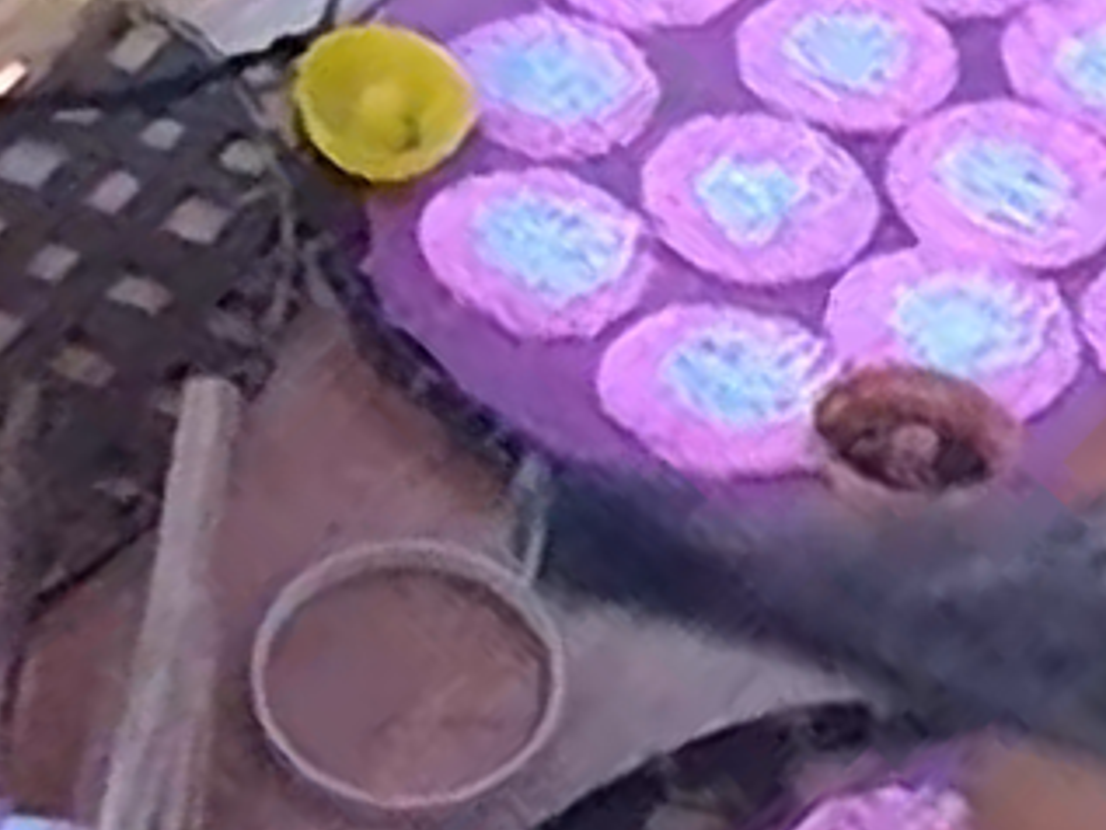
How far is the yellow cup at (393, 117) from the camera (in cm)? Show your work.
Edges: (288, 107), (479, 107)
Real size ≈ 6.9 cm
Size in the image = 479 − 288 = 191 px
Focal length ≈ 2280 px
Distance from the camera = focal length × real size ÷ size in the image = 2280 × 6.9 ÷ 191 = 82.4 cm
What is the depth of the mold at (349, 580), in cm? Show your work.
Edges: (243, 683), (568, 683)
Real size ≈ 9.3 cm
Size in the image = 568 − 243 = 325 px
Distance from the camera = focal length × real size ÷ size in the image = 2280 × 9.3 ÷ 325 = 65.2 cm
